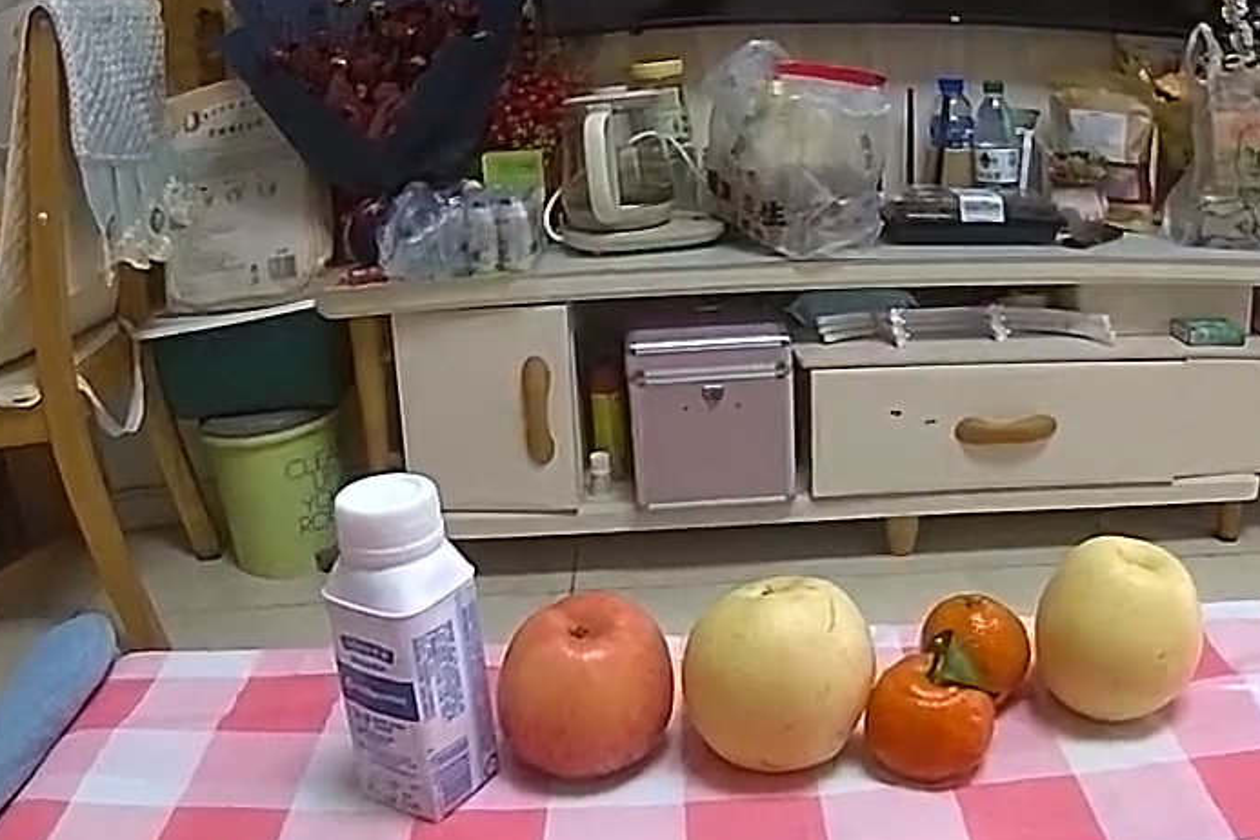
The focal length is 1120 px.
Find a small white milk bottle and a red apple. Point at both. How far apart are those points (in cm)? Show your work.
Small white milk bottle: pixel (411, 657), depth ≈ 41.3 cm
Red apple: pixel (590, 684), depth ≈ 44.3 cm
Gap across the image ≈ 6.8 cm
Depth gap = 44.3 - 41.3 = 3.0 cm
Distance = √(gap across the image² + depth gap²) = √(6.8² + 3.0²) = 7.4 cm
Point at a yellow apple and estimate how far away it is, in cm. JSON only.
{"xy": [780, 670], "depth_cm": 43.1}
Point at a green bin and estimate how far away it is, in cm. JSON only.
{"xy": [271, 484], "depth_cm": 160.9}
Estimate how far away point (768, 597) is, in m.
0.443
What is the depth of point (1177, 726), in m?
0.455
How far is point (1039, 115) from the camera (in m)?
1.521
